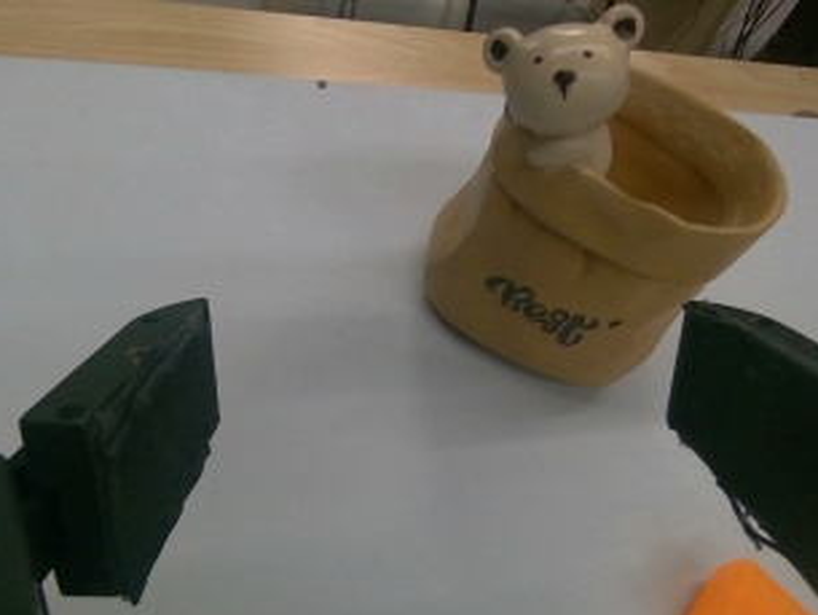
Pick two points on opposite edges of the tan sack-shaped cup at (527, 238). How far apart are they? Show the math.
Real size ≈ 9.8 cm
Edge pixels: (449, 323), (669, 88)
Size in pixels = √((669 − 449)² + (323 − 88)²) = 322 px
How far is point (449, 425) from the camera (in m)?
0.182
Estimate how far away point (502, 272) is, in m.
0.173
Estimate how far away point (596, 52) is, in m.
0.126
